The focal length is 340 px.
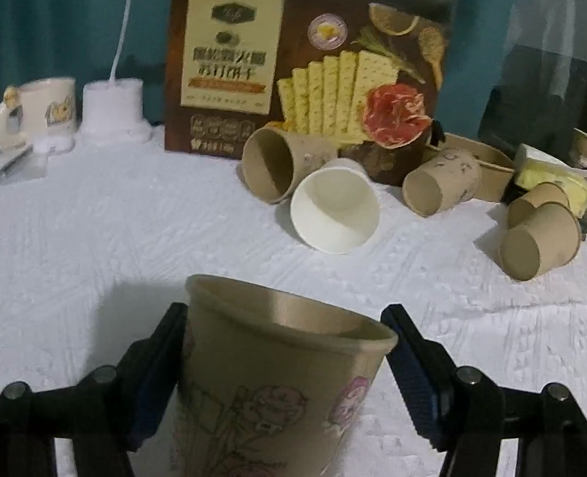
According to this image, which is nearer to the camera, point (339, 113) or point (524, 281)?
point (524, 281)

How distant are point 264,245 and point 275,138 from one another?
0.117m

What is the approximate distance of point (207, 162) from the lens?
0.390 metres

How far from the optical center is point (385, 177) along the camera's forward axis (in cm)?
40.9

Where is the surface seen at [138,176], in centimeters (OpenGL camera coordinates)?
(-17.0, 6.7, -33.7)

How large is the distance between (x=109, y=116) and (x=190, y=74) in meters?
0.148

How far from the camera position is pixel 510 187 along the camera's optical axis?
414mm

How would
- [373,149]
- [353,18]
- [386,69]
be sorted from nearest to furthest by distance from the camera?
[353,18], [386,69], [373,149]

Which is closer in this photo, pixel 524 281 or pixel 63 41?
pixel 524 281

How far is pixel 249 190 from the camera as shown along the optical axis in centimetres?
34.9

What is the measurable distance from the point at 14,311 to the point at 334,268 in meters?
0.241

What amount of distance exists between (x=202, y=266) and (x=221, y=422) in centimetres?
17.3

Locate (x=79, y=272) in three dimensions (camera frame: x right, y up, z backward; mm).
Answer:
(-154, -27, -207)

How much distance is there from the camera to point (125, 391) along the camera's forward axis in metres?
0.070

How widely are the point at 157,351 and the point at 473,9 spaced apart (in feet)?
1.710

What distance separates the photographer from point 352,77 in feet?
1.125

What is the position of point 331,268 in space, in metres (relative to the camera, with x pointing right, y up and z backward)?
(0.030, -0.024, -0.264)

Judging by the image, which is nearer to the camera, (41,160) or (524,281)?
(524,281)

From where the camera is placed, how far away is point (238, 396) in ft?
0.249

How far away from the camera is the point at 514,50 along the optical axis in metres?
0.830

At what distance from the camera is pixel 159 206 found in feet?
0.971

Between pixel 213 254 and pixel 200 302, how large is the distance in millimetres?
175

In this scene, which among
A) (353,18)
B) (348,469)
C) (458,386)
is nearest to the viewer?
(458,386)
